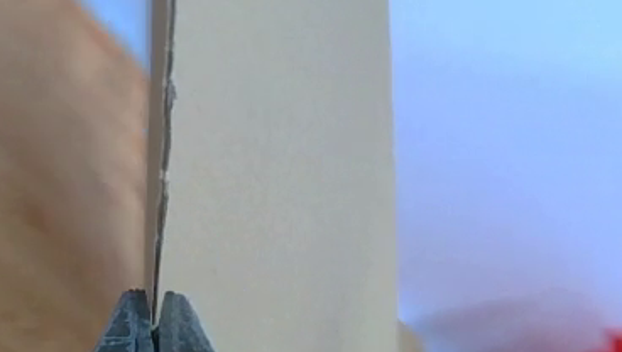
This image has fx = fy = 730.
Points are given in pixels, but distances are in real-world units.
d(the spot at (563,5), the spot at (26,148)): 47 cm
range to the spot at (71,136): 60 cm
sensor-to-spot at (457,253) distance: 90 cm
